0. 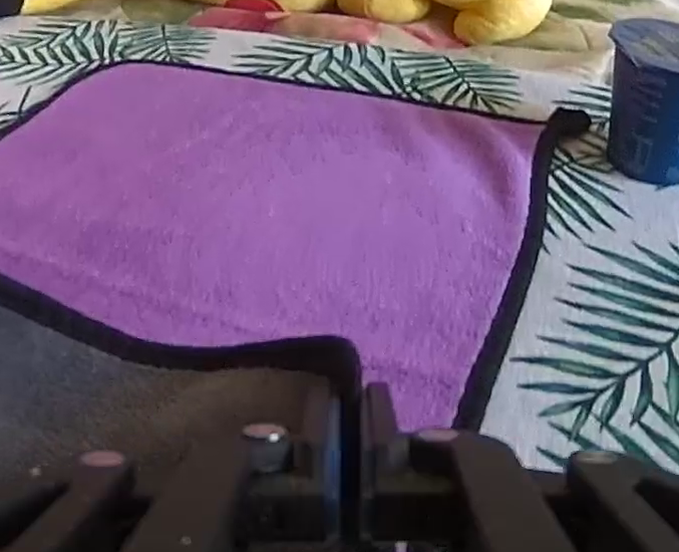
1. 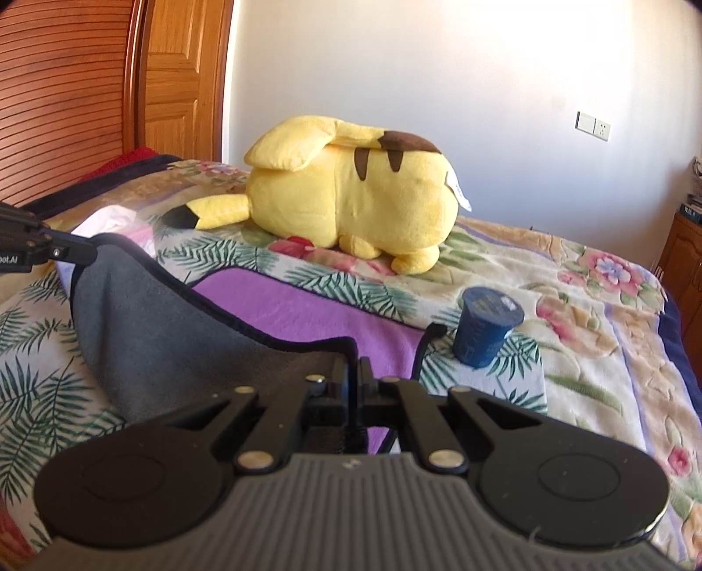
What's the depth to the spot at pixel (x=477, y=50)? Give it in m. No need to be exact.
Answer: approximately 1.06m
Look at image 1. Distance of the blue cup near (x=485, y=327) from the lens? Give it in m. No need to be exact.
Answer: approximately 0.29m
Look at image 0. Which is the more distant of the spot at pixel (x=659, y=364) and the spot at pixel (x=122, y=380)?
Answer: the spot at pixel (x=659, y=364)
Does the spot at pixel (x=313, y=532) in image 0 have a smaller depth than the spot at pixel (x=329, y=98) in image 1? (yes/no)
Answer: yes
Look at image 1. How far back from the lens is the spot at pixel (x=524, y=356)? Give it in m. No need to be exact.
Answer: approximately 0.34m
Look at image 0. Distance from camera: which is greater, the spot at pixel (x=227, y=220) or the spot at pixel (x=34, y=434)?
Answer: the spot at pixel (x=227, y=220)
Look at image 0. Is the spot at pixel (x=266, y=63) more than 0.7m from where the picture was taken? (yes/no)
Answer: no
